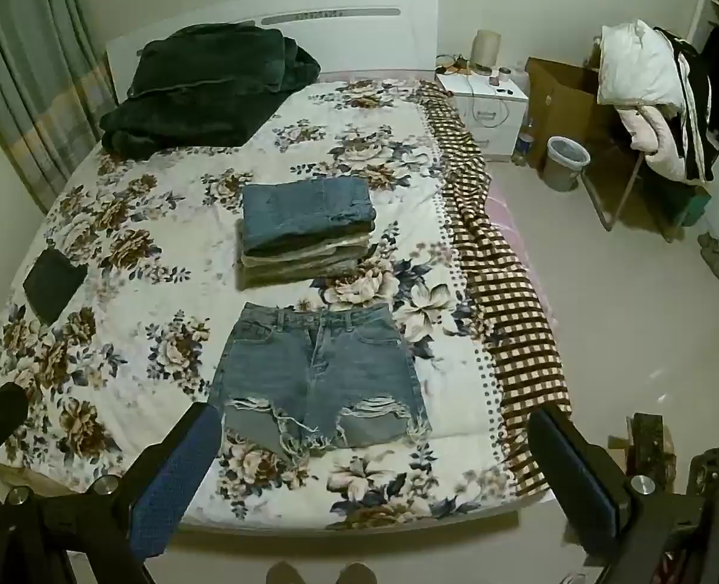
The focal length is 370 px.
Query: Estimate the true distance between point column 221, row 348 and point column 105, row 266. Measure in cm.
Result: roughly 48.4 cm
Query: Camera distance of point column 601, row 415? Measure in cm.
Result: I'd estimate 102.9 cm.
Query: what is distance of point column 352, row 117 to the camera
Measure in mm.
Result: It's roughly 1226 mm from the lens.
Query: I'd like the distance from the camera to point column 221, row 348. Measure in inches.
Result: Around 28.0 in.
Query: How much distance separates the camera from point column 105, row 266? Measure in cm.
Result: Estimated at 84.3 cm.
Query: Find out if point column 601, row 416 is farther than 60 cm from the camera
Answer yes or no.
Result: yes
